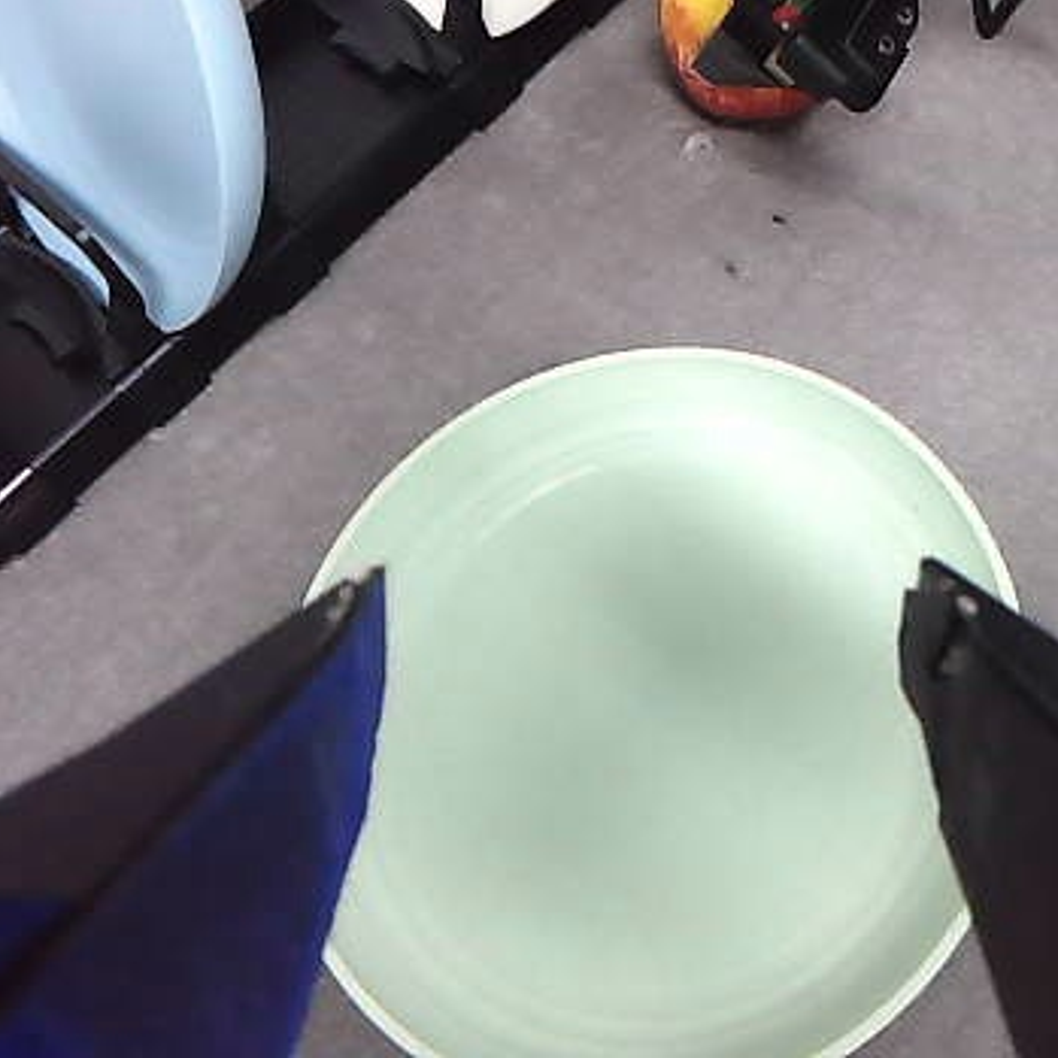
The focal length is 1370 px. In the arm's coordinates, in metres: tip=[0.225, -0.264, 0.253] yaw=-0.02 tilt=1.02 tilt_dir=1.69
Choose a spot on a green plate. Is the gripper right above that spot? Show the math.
Green plate: pixel (650, 838)
Going straight down, the gripper lands: below the image
Offset right in the image: about -0.055 m
Offset up in the image: about 0.053 m
Image right, in the arm's axes = (cos(yaw), sin(yaw)) = (cos(-0.02), sin(-0.02)) = (1.000, -0.020)
Image up, in the arm's axes = (-sin(yaw), cos(yaw)) = (0.020, 1.000)
Move = offset right * image right + offset up * image up = -0.055 * (1.000, -0.020) + 0.053 * (0.020, 1.000) = (-0.054, 0.054) m
New position = tip + move = (0.225, -0.264) + (-0.054, 0.054) = (0.171, -0.210) m
Distance to move = sqrt((-0.054)^2 + 0.054^2) = 0.076 m
Lined up (within 0.02 m)? 0.076 >= 0.02, so no
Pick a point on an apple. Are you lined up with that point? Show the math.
Apple: pixel (683, 10)
Going straight down, the gripper lands: below the image
Offset right in the image: about -0.028 m
Offset up in the image: about 0.295 m
Image right, in the arm's axes = (cos(yaw), sin(yaw)) = (cos(-0.02), sin(-0.02)) = (1.000, -0.020)
Image up, in the arm's axes = (-sin(yaw), cos(yaw)) = (0.020, 1.000)
Move = offset right * image right + offset up * image up = -0.028 * (1.000, -0.020) + 0.295 * (0.020, 1.000) = (-0.022, 0.296) m
New position = tip + move = (0.225, -0.264) + (-0.022, 0.296) = (0.203, 0.032) m
Distance to move = sqrt((-0.022)^2 + 0.296^2) = 0.297 m
Lined up (within 0.02 m)? 0.297 >= 0.02, so no
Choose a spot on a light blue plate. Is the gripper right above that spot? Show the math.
Light blue plate: pixel (86, 13)
Going straight down, the gripper lands: below the image
Offset right in the image: about -0.223 m
Offset up in the image: about 0.305 m
Image right, in the arm's axes = (cos(yaw), sin(yaw)) = (cos(-0.02), sin(-0.02)) = (1.000, -0.020)
Image up, in the arm's axes = (-sin(yaw), cos(yaw)) = (0.020, 1.000)
Move = offset right * image right + offset up * image up = -0.223 * (1.000, -0.020) + 0.305 * (0.020, 1.000) = (-0.217, 0.309) m
New position = tip + move = (0.225, -0.264) + (-0.217, 0.309) = (0.008, 0.045) m
Distance to move = sqrt((-0.217)^2 + 0.309^2) = 0.378 m
Lined up (within 0.02 m)? 0.378 >= 0.02, so no
